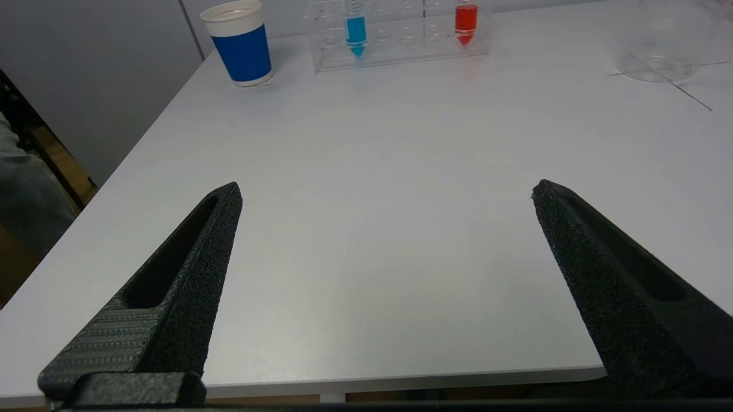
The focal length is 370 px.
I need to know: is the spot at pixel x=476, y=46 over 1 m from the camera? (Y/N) N.
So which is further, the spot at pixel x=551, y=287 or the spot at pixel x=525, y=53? The spot at pixel x=525, y=53.
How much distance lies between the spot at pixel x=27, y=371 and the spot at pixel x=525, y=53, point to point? ~0.58 m.
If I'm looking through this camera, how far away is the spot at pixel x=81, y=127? ~0.87 m.
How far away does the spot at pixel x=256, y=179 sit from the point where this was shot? ~0.35 m.
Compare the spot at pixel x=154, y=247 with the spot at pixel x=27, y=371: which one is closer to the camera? The spot at pixel x=27, y=371.
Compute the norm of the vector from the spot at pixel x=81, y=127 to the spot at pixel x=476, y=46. ~0.90 m.
